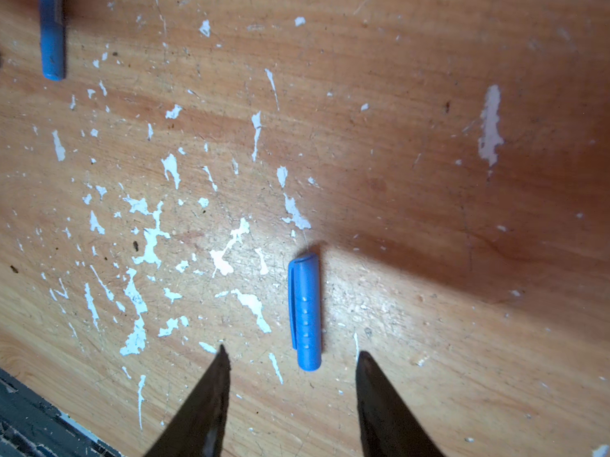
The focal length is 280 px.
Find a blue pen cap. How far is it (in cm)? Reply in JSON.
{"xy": [303, 267], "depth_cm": 13.5}
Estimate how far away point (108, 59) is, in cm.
16.4
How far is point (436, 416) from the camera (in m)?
0.138
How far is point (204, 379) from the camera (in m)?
0.079
